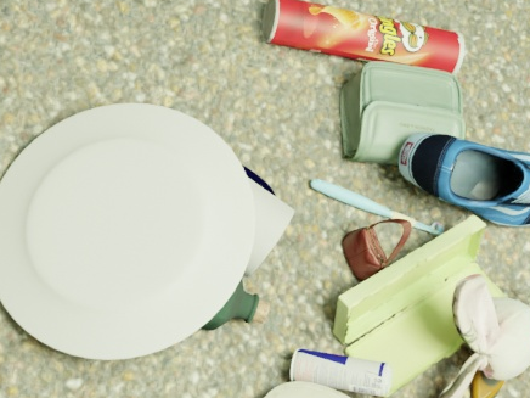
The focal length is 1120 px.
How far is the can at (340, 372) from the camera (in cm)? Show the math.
Endpoints: (290, 363), (391, 381)
True size ~ 9.8 cm
Apparent size = sqrt((391 - 290)**2 + (381 - 363)**2) = 103 px
Distance = focal length * true size / apparent size = 1120 * 9.8 / 103 = 106.6 cm
